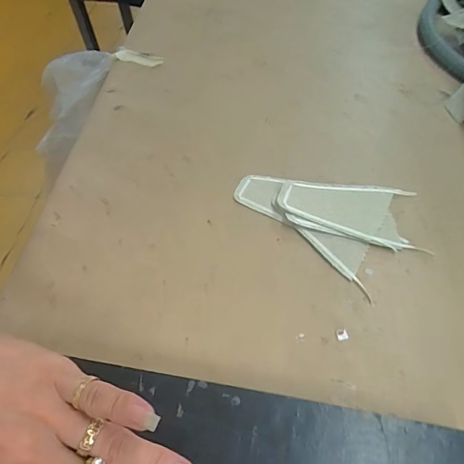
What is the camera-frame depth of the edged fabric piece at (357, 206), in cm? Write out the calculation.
Opposite edges: (276, 197), (419, 250)
True span parallel to the image plane ≈ 12.4 cm
Span in pixels = √((419 − 276)² + (250 − 197)²) = 153 px
Focal length ≈ 390 px
Depth = focal length × true span ÷ span in pixels = 390 × 12.4 ÷ 153 = 31.6 cm
